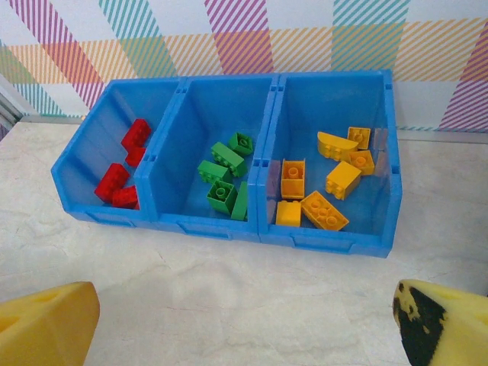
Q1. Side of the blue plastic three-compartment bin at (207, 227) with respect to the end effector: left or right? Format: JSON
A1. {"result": "left"}

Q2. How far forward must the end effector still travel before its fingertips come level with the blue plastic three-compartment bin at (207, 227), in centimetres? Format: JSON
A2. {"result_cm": 26.2}

